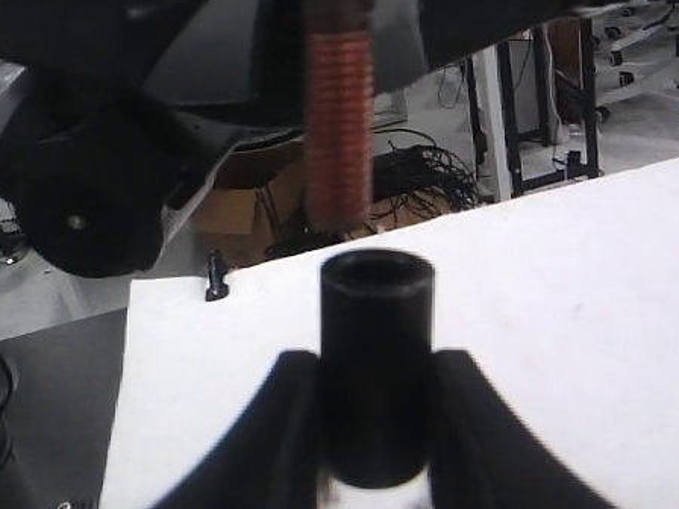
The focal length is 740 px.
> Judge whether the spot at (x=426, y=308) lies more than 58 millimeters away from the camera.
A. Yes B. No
A
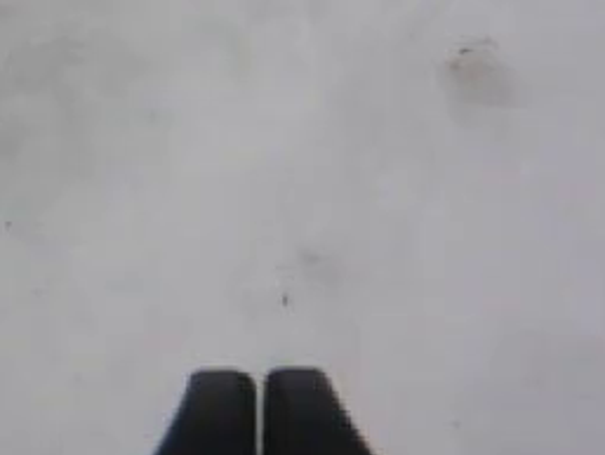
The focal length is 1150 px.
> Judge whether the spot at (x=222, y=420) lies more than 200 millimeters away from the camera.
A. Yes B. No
B
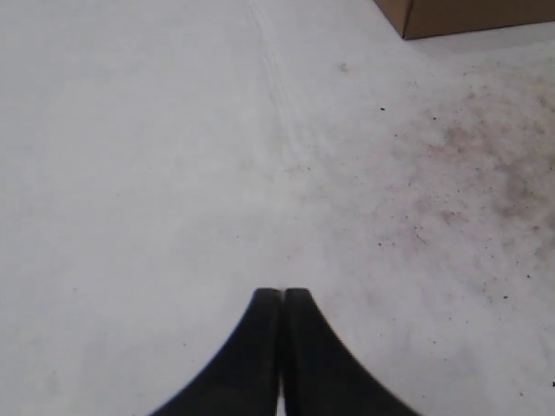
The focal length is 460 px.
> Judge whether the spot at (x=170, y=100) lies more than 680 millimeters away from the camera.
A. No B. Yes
A
